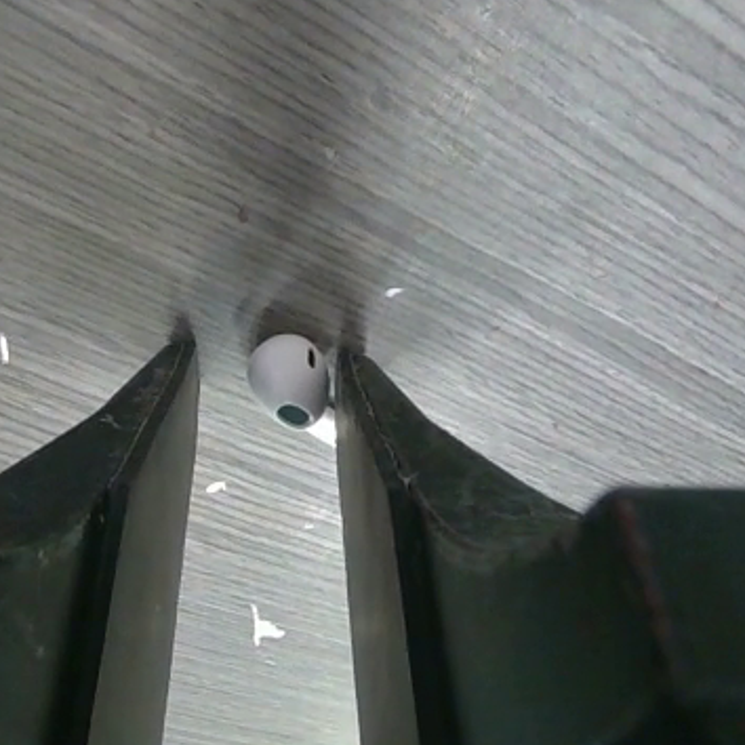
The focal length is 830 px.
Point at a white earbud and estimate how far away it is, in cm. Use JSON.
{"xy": [289, 371], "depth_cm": 14.0}
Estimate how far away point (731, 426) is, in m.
0.17
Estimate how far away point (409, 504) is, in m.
0.08
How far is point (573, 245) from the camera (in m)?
0.13
